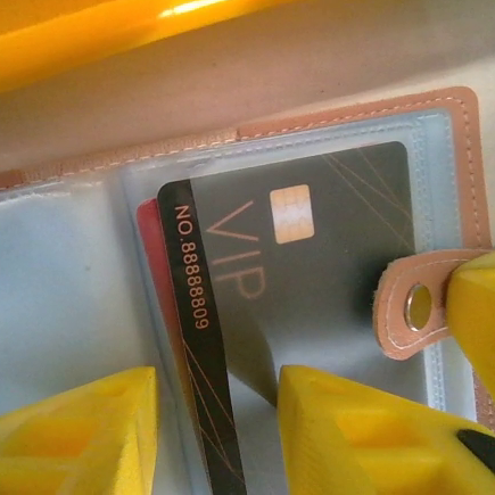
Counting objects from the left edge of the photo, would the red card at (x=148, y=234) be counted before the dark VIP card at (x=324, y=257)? yes
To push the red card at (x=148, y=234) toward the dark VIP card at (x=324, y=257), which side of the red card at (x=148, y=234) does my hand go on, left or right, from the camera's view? left
